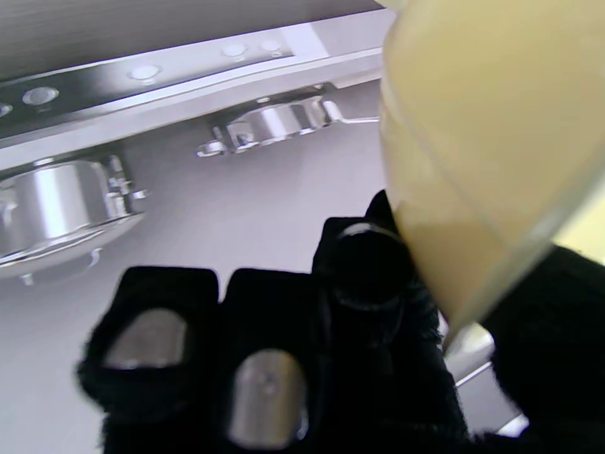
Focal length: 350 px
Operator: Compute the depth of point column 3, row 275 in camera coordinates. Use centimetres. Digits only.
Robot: 29.3
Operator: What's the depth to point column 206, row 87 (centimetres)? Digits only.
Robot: 37.3
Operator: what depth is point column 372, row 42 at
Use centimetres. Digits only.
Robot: 42.9
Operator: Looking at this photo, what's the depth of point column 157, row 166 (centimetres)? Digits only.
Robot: 34.1
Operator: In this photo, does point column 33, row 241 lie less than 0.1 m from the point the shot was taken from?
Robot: nope
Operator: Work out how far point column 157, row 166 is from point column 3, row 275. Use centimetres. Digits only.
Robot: 15.9
